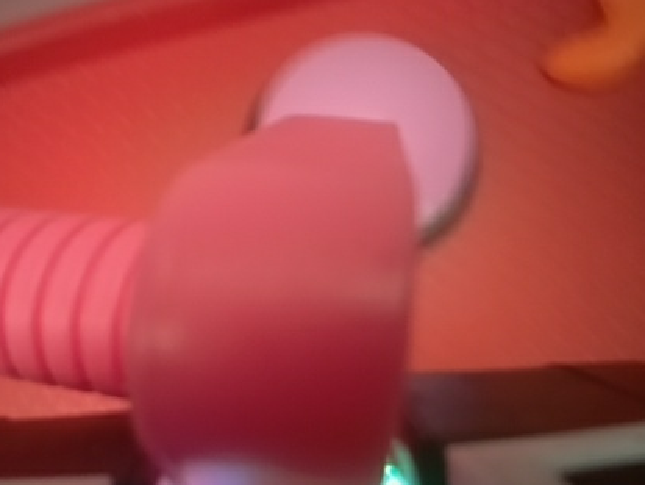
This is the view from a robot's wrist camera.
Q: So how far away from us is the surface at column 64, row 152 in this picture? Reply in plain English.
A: 0.220 m, roughly.
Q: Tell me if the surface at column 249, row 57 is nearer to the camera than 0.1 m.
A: No
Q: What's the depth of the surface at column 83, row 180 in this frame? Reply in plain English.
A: Somewhere near 0.219 m.
